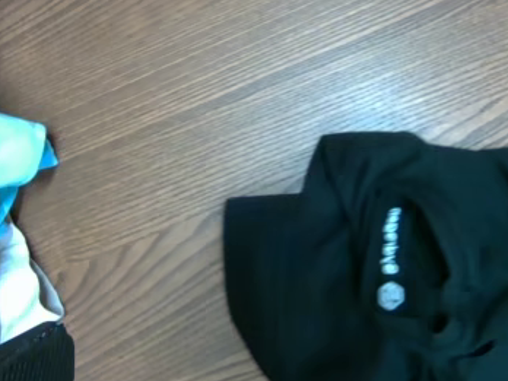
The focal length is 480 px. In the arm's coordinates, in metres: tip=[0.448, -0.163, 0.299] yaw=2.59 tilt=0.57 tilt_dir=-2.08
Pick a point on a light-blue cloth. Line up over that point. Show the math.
Light-blue cloth: at (2, 145)
Spot straight below the gripper: (308, 263)
Error right in the image ≈ -0.238 m
Error up in the image ≈ 0.089 m
Image right, in the arm's axes = (cos(yaw), sin(yaw)) = (cos(2.59), sin(2.59)) = (-0.852, 0.524)
Image up, in the arm's axes = (-sin(yaw), cos(yaw)) = (-0.524, -0.852)
Move = error right × image right + error up × image up = -0.238 × (-0.852, 0.524) + 0.089 × (-0.524, -0.852) = (0.156, -0.201) m
Target = tip + move = (0.448, -0.163) + (0.156, -0.201) = (0.604, -0.364) m
Distance to move = √(0.156² + (-0.201)²) = 0.254 m
Lined up before moving (within 0.02 m)? 0.254 ≥ 0.02, so no
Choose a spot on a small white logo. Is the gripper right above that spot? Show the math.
Small white logo: at (391, 295)
Spot straight below the gripper: (308, 263)
Error right in the image ≈ 0.063 m
Error up in the image ≈ -0.022 m
Image right, in the arm's axes = (cos(yaw), sin(yaw)) = (cos(2.59), sin(2.59)) = (-0.852, 0.524)
Image up, in the arm's axes = (-sin(yaw), cos(yaw)) = (-0.524, -0.852)
Move = error right × image right + error up × image up = 0.063 × (-0.852, 0.524) + (-0.022) × (-0.524, -0.852) = (-0.042, 0.052) m
Target = tip + move = (0.448, -0.163) + (-0.042, 0.052) = (0.406, -0.111) m
Distance to move = √((-0.042)² + 0.052²) = 0.067 m
Lined up (within 0.02 m)? 0.067 ≥ 0.02, so no
